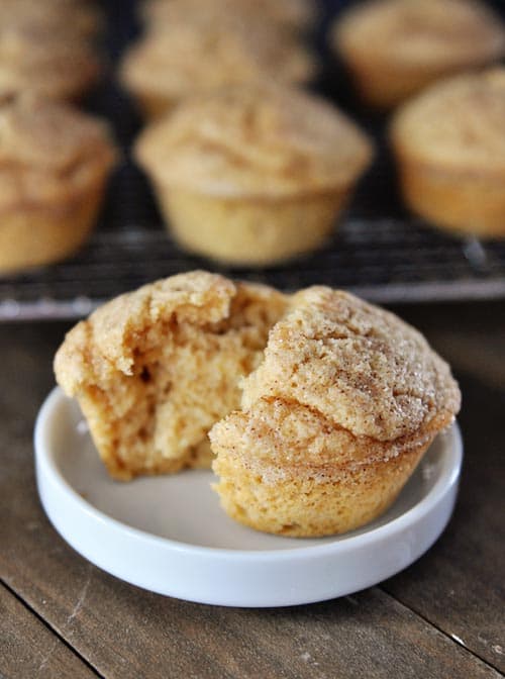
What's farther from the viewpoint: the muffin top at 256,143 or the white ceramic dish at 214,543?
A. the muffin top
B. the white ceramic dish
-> A
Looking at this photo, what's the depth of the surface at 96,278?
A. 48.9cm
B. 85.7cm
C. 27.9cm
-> A
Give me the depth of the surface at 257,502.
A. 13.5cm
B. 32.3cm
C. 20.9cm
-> B
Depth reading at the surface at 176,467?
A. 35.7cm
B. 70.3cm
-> A
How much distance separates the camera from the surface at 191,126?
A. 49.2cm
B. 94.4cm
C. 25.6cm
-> A
